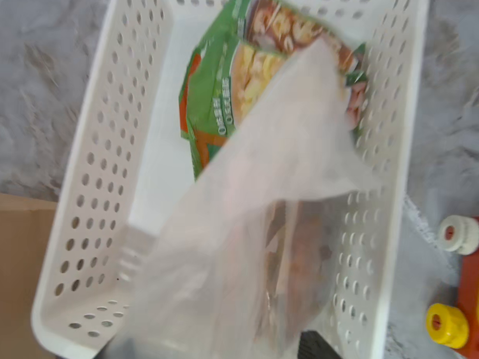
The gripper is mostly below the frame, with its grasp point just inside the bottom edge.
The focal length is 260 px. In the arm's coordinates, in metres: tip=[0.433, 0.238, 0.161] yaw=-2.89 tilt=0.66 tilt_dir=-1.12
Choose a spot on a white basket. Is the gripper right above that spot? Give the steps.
White basket: pixel (127, 179)
Going straight down, the gripper lands at: (243, 288)
Gap right in the image ~ -0.104 m
Gap up in the image ~ 0.091 m
Image right, in the arm's axes = (cos(yaw), sin(yaw)) = (cos(-2.89), sin(-2.89)) = (-0.969, -0.249)
Image up, in the arm's axes = (-sin(yaw), cos(yaw)) = (0.249, -0.969)
Move = gap right * image right + gap up * image up = -0.104 * (-0.969, -0.249) + 0.091 * (0.249, -0.969) = (0.123, -0.062) m
Goal = tip + move = (0.433, 0.238) + (0.123, -0.062) = (0.556, 0.176) m
Length of the move = sqrt(0.123**2 + (-0.062)**2) = 0.138 m
Lined up (within 0.02 m)? 0.138 >= 0.02, so no
